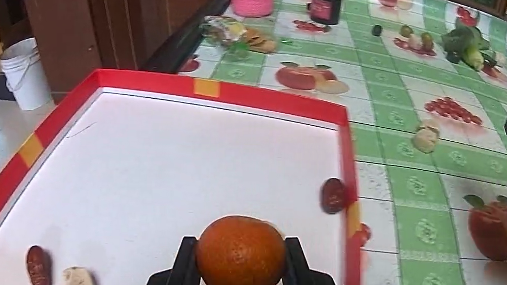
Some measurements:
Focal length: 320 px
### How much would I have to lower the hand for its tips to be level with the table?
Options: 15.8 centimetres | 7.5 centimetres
7.5 centimetres

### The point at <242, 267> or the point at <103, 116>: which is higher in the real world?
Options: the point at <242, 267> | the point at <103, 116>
the point at <242, 267>

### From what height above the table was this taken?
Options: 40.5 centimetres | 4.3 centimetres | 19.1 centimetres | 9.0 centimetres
19.1 centimetres

